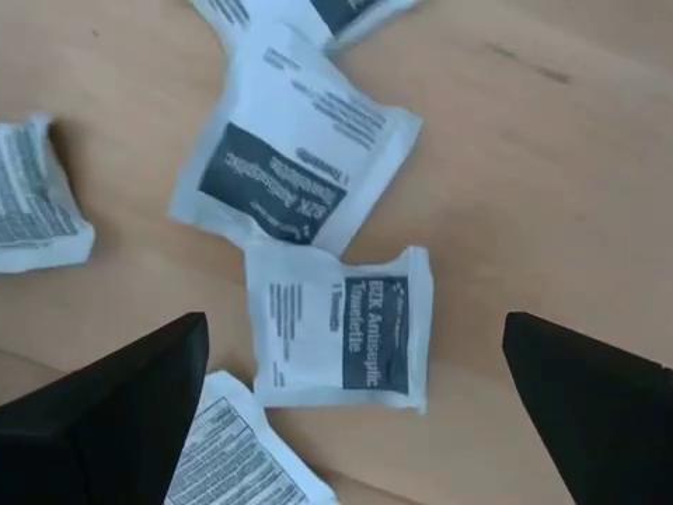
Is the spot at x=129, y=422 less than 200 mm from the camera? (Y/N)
Y

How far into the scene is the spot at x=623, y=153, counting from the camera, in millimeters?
About 125 mm

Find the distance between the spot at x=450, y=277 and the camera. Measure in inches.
About 5.1 in

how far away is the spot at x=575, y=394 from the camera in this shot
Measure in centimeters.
About 8.4 cm

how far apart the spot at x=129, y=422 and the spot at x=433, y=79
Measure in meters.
About 0.106 m

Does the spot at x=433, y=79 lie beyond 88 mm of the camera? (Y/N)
Y

